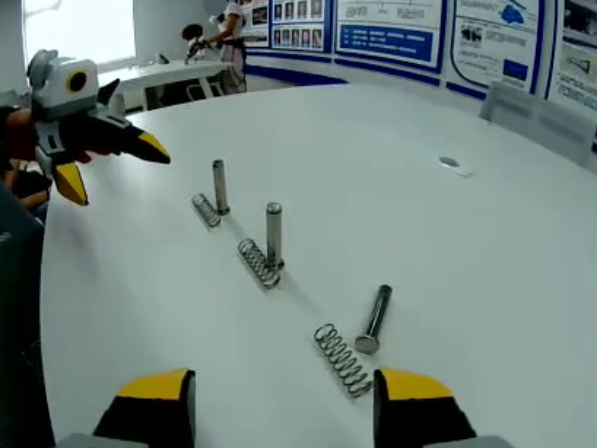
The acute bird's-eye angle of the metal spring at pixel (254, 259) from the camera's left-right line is 58 degrees.
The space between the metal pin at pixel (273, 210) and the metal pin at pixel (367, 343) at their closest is 3 inches.
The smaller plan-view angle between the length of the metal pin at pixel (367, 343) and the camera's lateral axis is 68 degrees.
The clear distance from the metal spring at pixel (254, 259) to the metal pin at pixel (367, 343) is 3 inches.
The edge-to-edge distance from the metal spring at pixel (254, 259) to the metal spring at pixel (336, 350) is 2 inches.
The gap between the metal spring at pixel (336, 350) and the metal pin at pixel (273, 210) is 3 inches.
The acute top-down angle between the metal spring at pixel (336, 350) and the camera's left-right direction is 64 degrees.
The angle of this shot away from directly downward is 56 degrees.
